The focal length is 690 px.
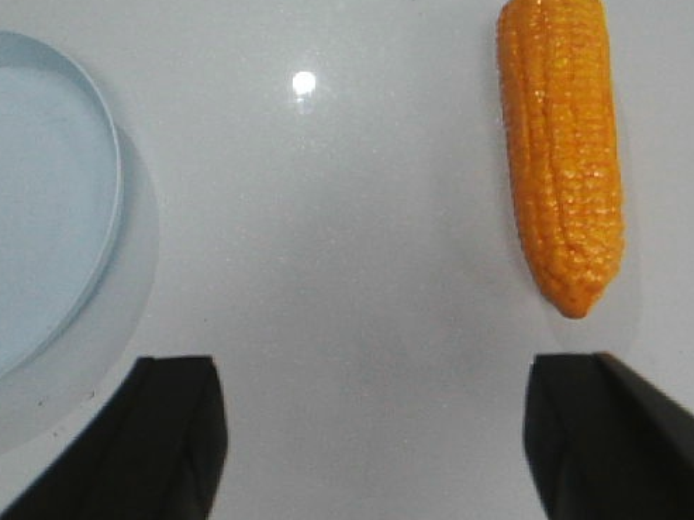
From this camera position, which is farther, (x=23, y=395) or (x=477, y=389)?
(x=23, y=395)

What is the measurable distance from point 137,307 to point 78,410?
4.8cm

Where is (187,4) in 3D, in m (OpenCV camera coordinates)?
(-0.080, -0.128, 0.345)

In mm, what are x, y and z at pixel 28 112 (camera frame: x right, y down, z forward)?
(-156, -73, 341)

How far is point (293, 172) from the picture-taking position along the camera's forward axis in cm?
31.2

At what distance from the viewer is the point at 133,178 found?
324 mm

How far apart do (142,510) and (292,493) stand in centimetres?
20.6

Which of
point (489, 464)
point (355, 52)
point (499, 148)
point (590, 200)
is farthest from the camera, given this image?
point (355, 52)

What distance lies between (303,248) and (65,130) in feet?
0.439

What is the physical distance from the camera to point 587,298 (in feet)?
0.818

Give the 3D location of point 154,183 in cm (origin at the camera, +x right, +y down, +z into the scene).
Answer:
(-8.9, -3.5, 32.1)

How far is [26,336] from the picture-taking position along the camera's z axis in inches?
12.21

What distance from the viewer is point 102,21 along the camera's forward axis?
351 mm

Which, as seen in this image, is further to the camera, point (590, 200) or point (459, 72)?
point (459, 72)

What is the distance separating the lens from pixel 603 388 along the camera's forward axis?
100mm

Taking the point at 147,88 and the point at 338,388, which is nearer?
the point at 338,388

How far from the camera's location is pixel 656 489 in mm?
83

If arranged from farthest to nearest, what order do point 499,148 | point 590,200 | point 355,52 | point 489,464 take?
1. point 355,52
2. point 499,148
3. point 489,464
4. point 590,200

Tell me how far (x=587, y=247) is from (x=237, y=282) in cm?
14.5

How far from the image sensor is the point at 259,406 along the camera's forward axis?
0.287m

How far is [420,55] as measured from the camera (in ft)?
1.041

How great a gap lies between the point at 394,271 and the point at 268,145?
8.4 centimetres
